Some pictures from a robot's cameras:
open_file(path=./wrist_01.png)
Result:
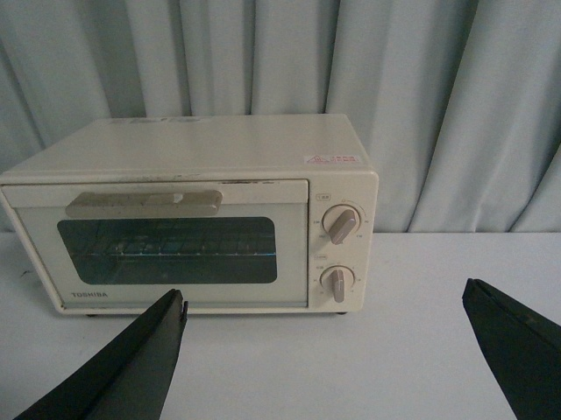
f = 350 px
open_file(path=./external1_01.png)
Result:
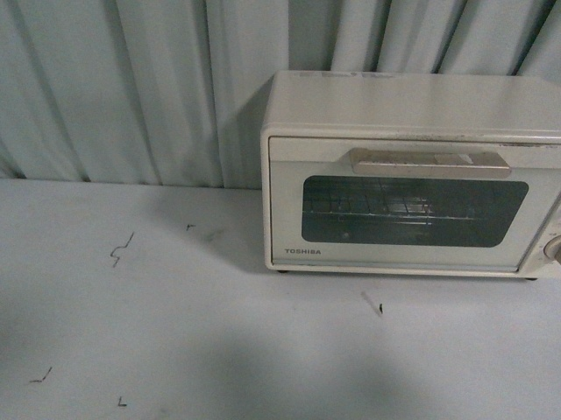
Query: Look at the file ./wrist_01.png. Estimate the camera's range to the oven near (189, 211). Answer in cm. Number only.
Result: 29.2
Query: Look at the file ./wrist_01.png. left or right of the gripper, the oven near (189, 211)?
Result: left
